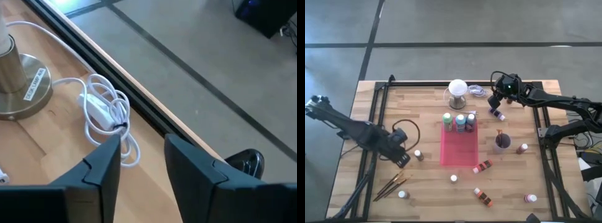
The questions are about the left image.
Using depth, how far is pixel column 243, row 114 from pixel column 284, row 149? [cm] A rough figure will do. 35 cm
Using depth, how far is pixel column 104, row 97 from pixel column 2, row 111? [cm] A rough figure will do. 12 cm
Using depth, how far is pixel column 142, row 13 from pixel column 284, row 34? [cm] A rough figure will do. 156 cm
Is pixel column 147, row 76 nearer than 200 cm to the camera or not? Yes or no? Yes
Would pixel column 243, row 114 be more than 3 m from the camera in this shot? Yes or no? No
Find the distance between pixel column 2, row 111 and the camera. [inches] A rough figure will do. 9 in
